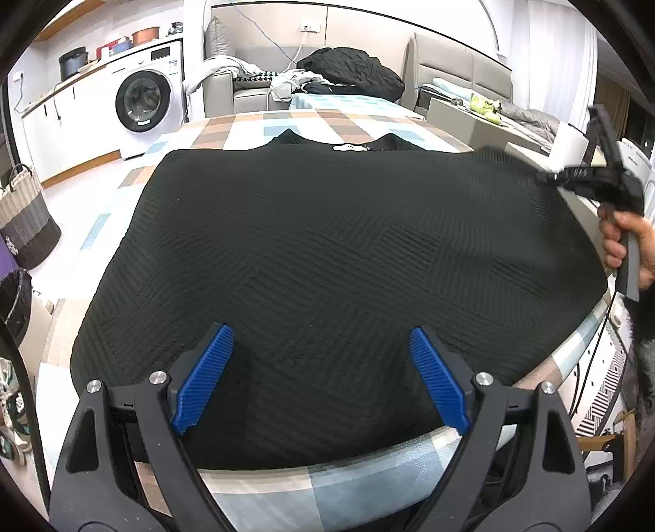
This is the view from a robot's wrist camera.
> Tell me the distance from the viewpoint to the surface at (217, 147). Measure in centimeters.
41 centimeters
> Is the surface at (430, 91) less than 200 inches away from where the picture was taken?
yes
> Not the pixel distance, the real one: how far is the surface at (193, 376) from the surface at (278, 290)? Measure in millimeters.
95 millimeters
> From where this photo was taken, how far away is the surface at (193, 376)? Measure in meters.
0.07 meters
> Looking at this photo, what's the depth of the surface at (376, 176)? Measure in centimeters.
29 centimeters
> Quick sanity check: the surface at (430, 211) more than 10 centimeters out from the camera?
yes
